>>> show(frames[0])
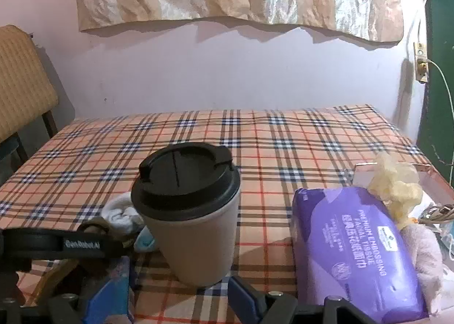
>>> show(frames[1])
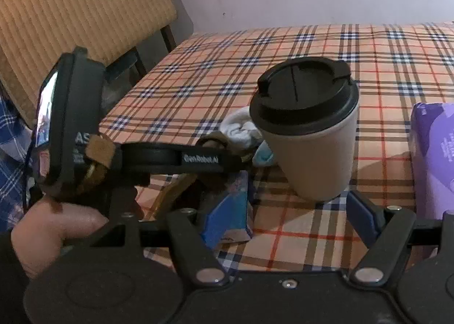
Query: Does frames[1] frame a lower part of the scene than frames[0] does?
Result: yes
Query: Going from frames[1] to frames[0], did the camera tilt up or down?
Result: up
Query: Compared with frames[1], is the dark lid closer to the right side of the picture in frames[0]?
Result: no
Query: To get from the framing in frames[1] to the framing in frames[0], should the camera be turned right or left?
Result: right
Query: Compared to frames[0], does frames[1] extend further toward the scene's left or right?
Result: left
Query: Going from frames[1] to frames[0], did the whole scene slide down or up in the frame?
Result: down
